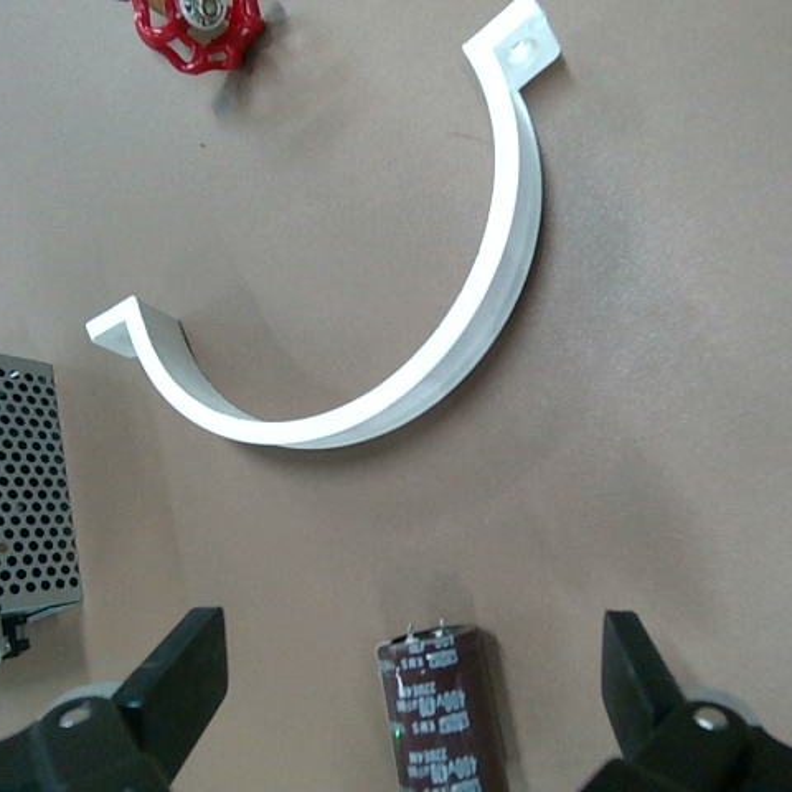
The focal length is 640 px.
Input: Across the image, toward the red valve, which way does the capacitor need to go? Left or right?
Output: Left.
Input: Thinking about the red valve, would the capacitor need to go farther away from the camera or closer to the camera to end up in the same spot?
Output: Farther.
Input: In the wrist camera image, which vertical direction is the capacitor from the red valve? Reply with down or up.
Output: Down.
